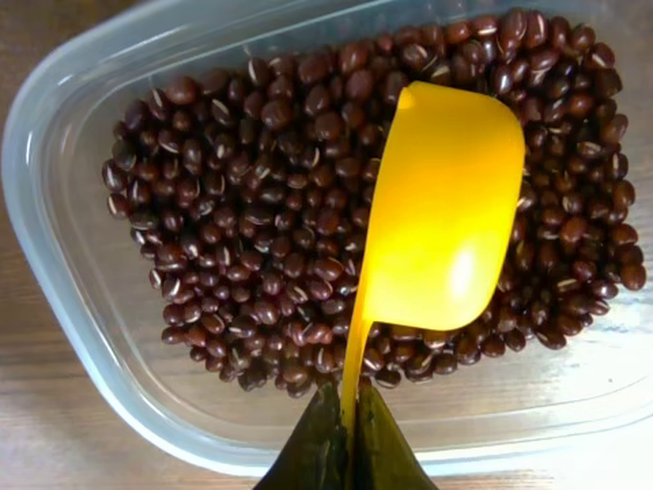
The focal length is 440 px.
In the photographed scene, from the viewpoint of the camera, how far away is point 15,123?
9.6cm

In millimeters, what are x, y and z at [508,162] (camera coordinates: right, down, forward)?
(40, -18, 94)

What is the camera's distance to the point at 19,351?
23.2cm

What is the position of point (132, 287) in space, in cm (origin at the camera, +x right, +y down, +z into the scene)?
(-8.6, 1.9, 20.2)

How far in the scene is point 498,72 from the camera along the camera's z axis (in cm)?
10.8

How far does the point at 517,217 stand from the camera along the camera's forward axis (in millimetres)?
118

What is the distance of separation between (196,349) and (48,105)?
0.251 feet

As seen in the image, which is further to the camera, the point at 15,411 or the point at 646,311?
the point at 15,411

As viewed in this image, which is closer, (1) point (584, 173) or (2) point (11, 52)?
(1) point (584, 173)

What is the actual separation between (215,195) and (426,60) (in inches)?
2.52

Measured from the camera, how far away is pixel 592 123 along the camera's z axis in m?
0.113

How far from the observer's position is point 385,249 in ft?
0.312

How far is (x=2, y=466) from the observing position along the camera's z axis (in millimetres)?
272

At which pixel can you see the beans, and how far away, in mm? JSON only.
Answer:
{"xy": [248, 233], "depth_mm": 120}

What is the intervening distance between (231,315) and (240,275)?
0.050ft

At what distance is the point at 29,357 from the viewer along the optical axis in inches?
9.14

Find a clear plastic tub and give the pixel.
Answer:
[51,129]

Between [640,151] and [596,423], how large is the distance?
11.5 centimetres

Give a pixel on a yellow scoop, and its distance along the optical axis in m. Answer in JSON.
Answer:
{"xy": [445, 204], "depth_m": 0.092}

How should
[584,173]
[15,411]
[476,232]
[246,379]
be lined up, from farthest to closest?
1. [15,411]
2. [246,379]
3. [584,173]
4. [476,232]
